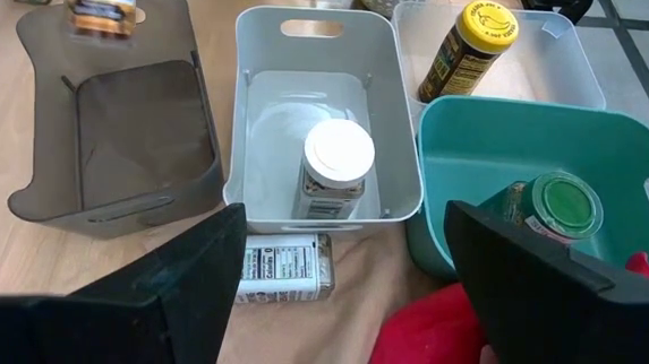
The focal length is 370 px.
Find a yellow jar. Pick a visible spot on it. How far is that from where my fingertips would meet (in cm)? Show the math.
Where the fingertips would meet: pixel (342, 223), depth ≈ 10.9 cm
Yellow jar: pixel (466, 49), depth ≈ 31.0 cm
Forward = object depth − fingertip depth = 31.0 − 10.9 = 20.1 cm
Right of the fingertips ≈ 12.4 cm
Down from the fingertips ≈ -11.3 cm
Straight-line distance = √(forward² + right² + down²) = √(20.1² + 12.4² + (-11.3)²) = 26.2 cm
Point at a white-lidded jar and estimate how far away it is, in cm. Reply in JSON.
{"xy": [335, 166], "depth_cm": 22.8}
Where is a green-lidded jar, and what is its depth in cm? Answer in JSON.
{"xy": [564, 202], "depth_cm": 22.9}
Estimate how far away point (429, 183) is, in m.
0.348
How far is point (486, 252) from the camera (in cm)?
8.5
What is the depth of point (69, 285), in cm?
28.7
